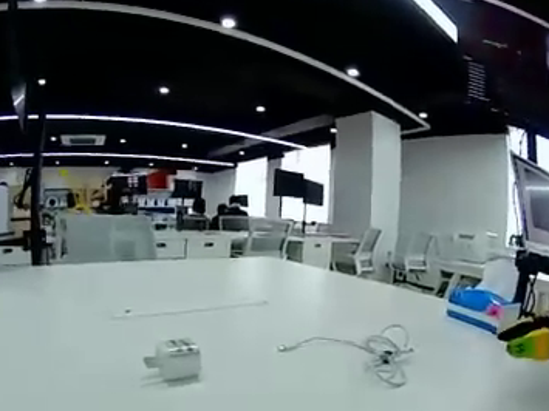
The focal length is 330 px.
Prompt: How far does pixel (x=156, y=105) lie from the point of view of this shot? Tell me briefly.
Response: Somewhere near 4.78 meters.

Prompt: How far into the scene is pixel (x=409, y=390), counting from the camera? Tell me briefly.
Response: Looks like 0.28 meters.

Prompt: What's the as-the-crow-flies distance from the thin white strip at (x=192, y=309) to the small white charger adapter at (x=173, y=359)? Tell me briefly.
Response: Just about 0.27 meters.

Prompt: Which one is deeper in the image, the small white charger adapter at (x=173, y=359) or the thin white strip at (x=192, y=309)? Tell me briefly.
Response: That would be the thin white strip.

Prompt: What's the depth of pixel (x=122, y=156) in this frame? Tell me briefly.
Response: 5.45 meters, roughly.

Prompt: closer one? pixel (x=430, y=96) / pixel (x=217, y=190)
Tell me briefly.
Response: Closer: pixel (x=430, y=96)

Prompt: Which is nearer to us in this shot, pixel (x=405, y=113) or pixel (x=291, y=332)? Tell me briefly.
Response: Pixel (x=291, y=332).

